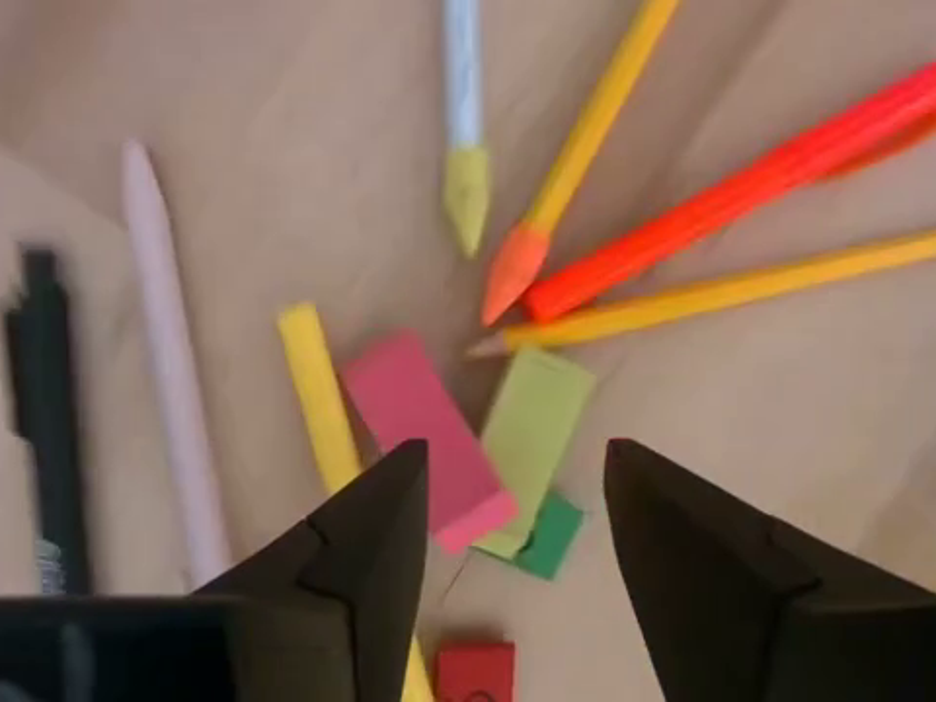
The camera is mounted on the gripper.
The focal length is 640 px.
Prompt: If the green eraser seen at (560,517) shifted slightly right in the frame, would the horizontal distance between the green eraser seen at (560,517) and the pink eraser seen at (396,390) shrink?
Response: no

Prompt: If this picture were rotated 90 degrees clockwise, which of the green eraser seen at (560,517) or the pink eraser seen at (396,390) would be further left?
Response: the green eraser

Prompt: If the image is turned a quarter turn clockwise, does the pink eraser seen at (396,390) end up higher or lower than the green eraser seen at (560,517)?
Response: higher

